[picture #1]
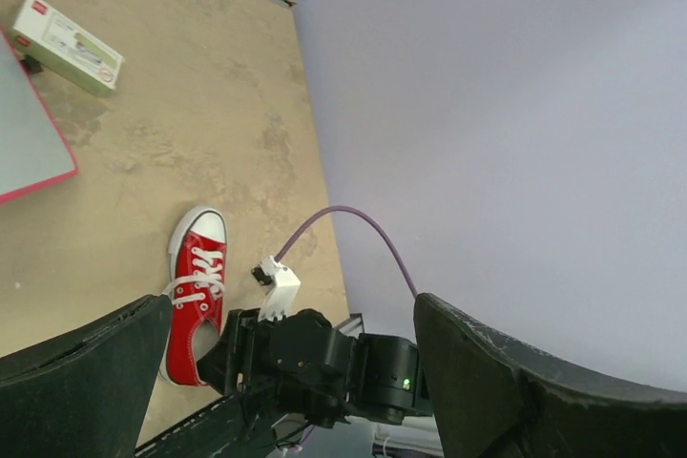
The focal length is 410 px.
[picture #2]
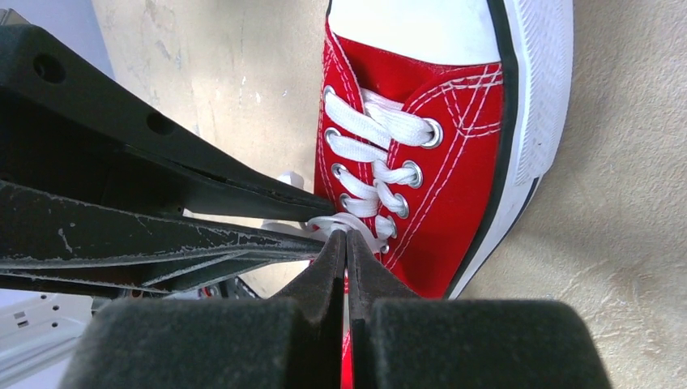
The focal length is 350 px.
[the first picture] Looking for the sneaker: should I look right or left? left
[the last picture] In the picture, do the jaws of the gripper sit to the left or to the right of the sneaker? left
